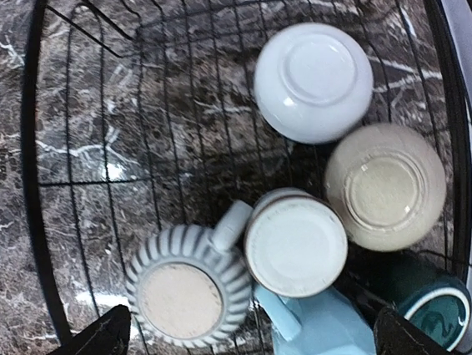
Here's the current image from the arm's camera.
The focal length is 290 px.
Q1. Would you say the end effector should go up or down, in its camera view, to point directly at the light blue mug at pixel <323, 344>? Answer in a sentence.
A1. In this camera frame, the fingers aim at the light blue mug at pixel <323, 344> once they move down.

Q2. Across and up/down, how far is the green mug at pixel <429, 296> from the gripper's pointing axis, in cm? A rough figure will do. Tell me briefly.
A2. Go 13 centimeters to the right and 6 centimeters down.

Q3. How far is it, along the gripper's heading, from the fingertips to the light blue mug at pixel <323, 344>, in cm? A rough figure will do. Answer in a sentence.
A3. Moving straight along its axis, the tool tip reaches the level of the light blue mug at pixel <323, 344> after 4 centimeters.

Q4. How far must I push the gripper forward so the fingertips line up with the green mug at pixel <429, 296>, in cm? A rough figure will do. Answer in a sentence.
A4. The approach-axis offset between the TCP and the green mug at pixel <429, 296> is 5 centimeters.

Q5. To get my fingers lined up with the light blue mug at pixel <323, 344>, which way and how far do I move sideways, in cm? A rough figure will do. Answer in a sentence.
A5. Laterally, the light blue mug at pixel <323, 344> lies away from the gripper tips by 4 centimeters to the right.

